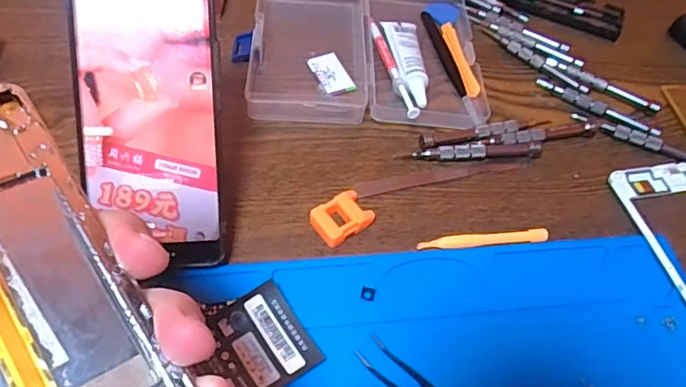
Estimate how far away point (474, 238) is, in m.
0.33
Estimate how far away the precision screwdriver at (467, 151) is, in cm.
37.5
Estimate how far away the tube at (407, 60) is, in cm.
41.2
